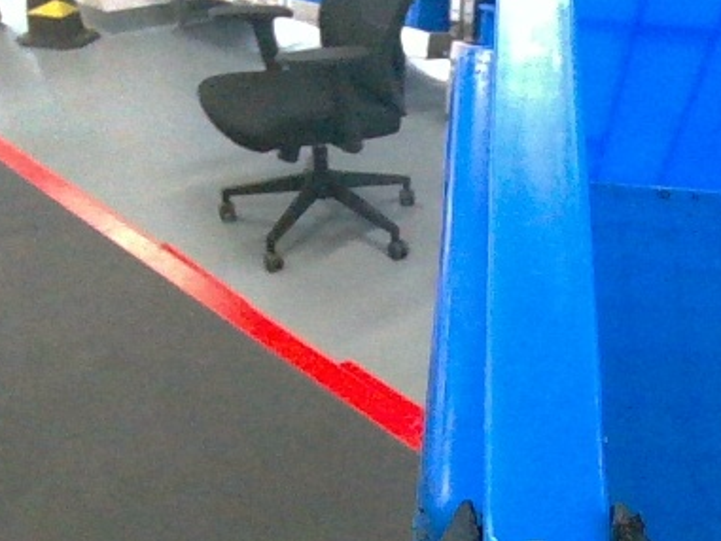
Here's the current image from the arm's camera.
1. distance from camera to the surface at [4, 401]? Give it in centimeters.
60.3 cm
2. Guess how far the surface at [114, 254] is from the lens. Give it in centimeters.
80.0 cm
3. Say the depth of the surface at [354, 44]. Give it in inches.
85.7 in
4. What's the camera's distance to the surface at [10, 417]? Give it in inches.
23.1 in
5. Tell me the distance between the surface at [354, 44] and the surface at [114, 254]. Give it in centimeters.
151.8 cm
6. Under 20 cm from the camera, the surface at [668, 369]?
no
